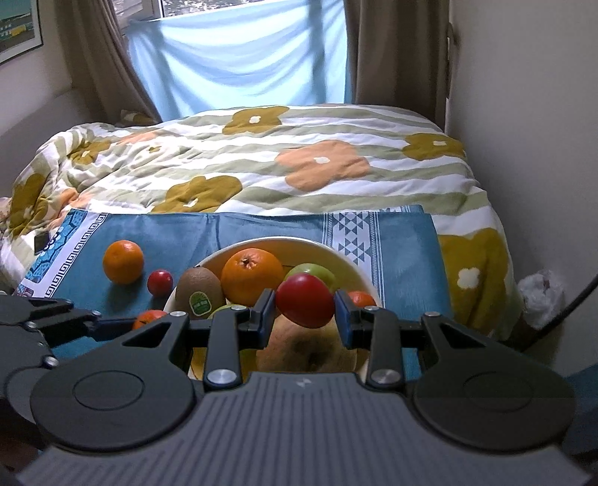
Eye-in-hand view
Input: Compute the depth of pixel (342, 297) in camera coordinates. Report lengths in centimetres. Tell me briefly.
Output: Somewhere near 12.6 cm.
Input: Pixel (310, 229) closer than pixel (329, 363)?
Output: no
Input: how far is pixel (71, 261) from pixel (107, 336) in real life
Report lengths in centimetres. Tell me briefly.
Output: 29.4 cm or so.
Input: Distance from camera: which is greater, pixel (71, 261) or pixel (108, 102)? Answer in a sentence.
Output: I think pixel (108, 102).
